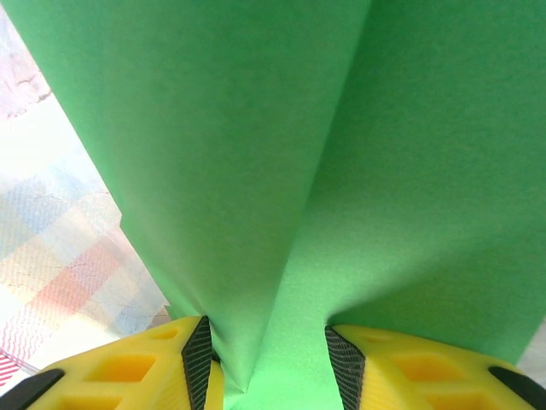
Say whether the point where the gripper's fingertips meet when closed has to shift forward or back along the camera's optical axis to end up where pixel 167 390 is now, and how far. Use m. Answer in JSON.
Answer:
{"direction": "back", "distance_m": 0.033}

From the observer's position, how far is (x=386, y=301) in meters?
0.071

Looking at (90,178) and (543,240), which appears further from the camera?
(90,178)

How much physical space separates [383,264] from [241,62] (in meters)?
0.045

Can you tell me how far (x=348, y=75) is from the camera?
46mm

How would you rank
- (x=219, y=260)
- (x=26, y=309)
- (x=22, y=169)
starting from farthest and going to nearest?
(x=26, y=309) → (x=22, y=169) → (x=219, y=260)

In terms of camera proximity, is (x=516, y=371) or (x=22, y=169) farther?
(x=22, y=169)

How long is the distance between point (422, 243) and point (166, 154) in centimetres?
5.2

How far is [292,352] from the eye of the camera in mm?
101

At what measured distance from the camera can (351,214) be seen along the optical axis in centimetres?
6.1

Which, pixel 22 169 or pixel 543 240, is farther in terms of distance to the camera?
pixel 22 169

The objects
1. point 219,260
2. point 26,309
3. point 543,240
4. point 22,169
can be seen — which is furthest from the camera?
point 26,309

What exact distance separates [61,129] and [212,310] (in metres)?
0.063

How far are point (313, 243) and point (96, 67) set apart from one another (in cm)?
5.4

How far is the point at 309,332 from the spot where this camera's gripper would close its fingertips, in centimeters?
1.0

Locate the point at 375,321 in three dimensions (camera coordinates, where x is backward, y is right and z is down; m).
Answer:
(-0.077, 0.025, 0.027)

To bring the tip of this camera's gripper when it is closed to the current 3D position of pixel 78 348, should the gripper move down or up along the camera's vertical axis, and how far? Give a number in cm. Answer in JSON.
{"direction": "down", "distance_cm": 7.5}

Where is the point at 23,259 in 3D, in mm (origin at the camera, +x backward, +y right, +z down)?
(-167, -124, 27)

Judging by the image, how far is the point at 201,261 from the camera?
0.086 m

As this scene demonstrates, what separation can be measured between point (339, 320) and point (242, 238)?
32mm

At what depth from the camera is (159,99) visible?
0.198 feet

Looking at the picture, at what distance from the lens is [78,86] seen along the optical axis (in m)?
0.069

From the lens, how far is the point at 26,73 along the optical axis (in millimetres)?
75

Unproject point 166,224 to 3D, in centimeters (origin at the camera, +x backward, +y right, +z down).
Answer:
(-8.3, -2.5, 0.4)

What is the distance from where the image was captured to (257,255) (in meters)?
0.077

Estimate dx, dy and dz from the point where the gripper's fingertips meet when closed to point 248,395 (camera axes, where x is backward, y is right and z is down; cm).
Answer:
(-4.8, -1.0, 4.5)

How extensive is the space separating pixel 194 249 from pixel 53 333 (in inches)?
9.68
